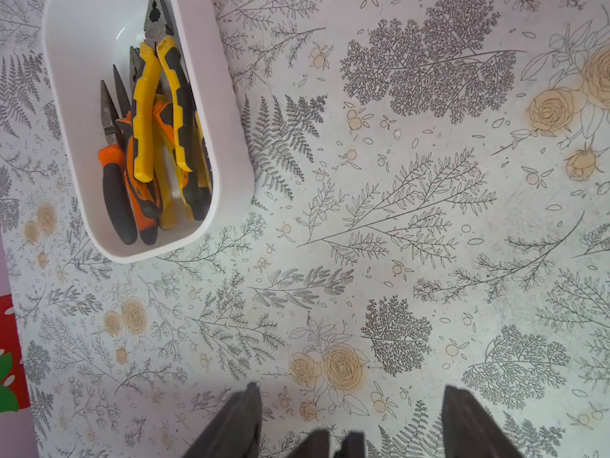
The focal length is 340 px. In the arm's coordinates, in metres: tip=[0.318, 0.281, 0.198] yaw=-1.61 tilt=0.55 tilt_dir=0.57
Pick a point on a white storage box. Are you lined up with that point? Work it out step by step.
White storage box: pixel (93, 15)
Going straight down, the gripper lands at: (348, 413)
Gap right in the picture ≈ -0.318 m
Gap up in the picture ≈ 0.236 m
Picture right, in the arm's axes = (cos(yaw), sin(yaw)) = (cos(-1.61), sin(-1.61)) = (-0.039, -0.999)
Picture up, in the arm's axes = (-sin(yaw), cos(yaw)) = (0.999, -0.039)
Move = gap right × picture right + gap up × picture up = -0.318 × (-0.039, -0.999) + 0.236 × (0.999, -0.039) = (0.248, 0.308) m
New position = tip + move = (0.318, 0.281) + (0.248, 0.308) = (0.566, 0.589) m
Distance to move = √(0.248² + 0.308²) = 0.395 m
Lined up (within 0.02 m)? 0.395 ≥ 0.02, so no
